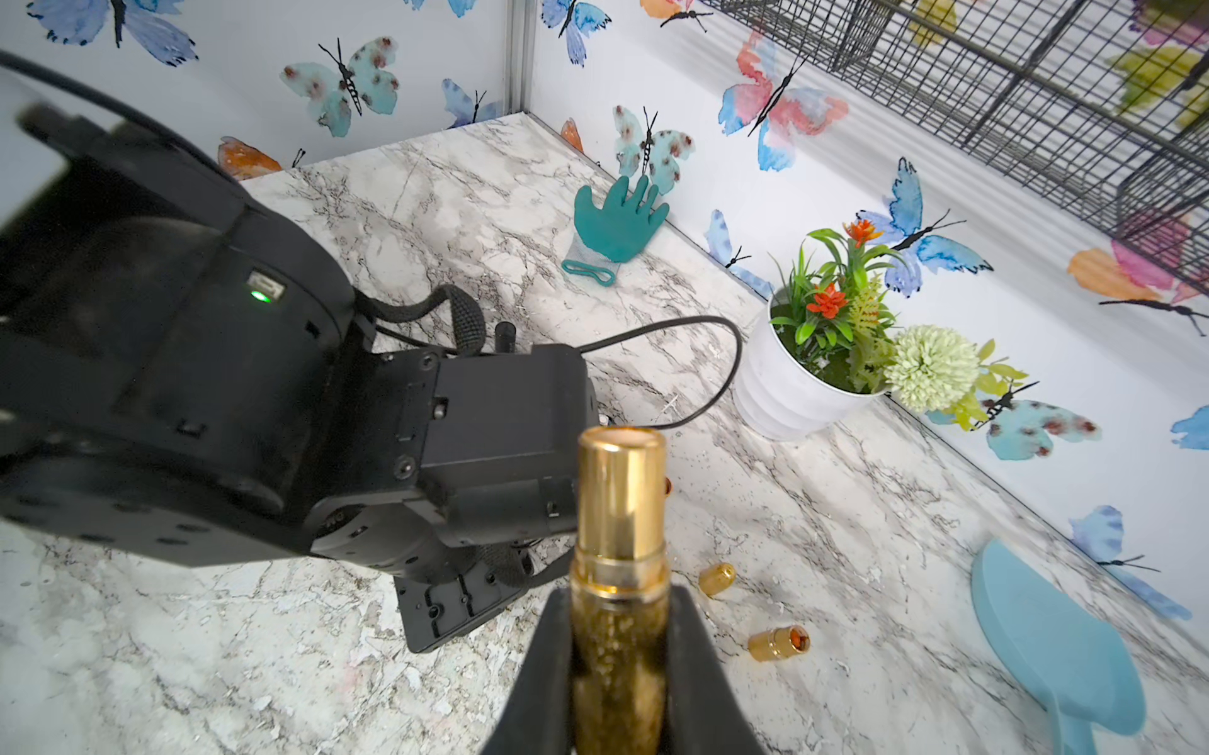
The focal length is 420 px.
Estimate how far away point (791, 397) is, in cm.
37.9
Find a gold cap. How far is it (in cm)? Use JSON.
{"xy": [623, 454], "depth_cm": 7.7}
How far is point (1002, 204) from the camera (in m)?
0.408
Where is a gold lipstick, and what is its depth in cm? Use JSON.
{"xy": [623, 622], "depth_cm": 7.4}
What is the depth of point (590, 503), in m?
0.078
